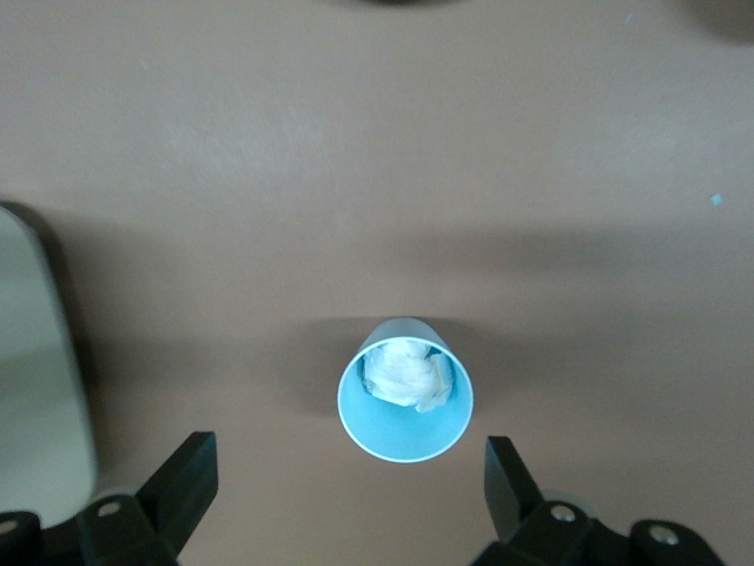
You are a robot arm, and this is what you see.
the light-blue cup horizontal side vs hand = Right.
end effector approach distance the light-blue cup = 12.2 cm.
